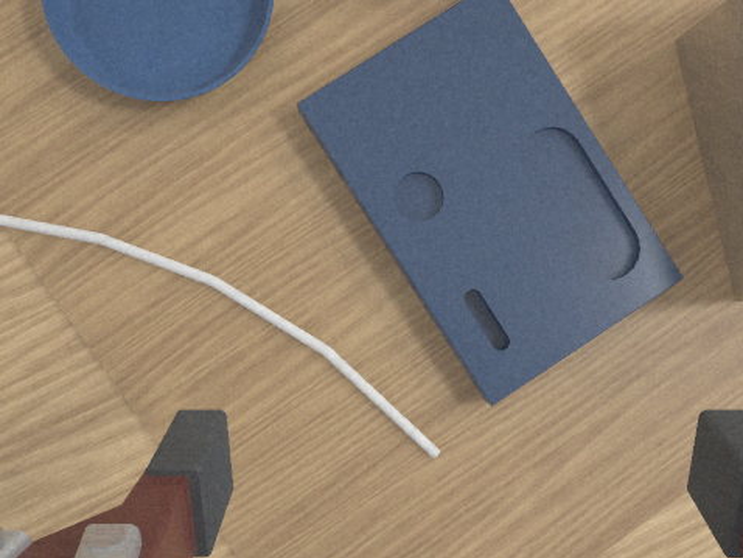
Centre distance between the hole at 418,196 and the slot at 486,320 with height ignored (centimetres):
5
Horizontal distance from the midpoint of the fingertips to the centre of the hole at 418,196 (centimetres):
7
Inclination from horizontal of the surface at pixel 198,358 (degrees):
0
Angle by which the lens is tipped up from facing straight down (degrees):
3
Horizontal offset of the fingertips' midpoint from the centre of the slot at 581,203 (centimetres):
10
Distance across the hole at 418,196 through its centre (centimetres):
2
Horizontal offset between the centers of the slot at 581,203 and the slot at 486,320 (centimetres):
6
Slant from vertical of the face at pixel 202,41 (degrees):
90
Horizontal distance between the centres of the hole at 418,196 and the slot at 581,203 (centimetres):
6
